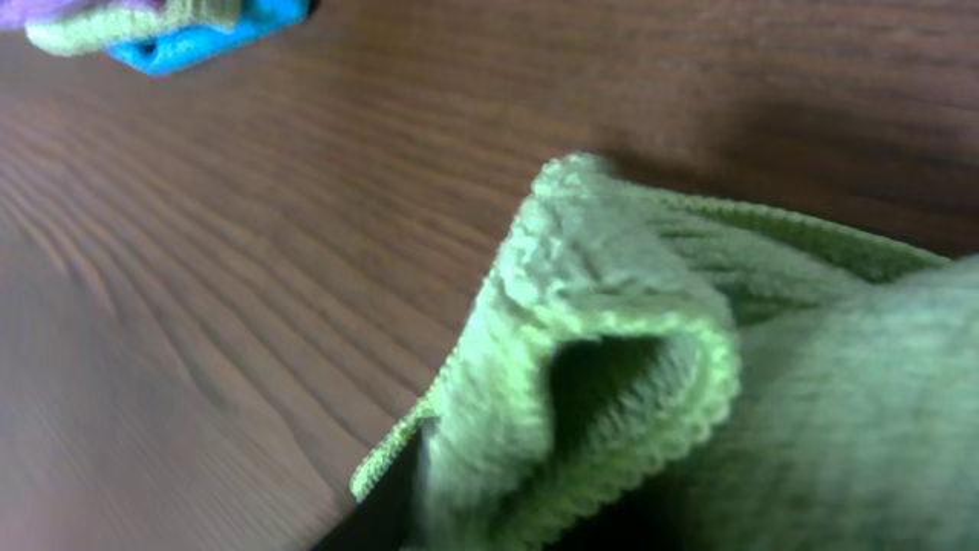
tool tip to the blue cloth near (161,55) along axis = 7 inches
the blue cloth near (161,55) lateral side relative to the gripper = left
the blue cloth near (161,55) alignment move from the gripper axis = left by 6 inches; up by 3 inches
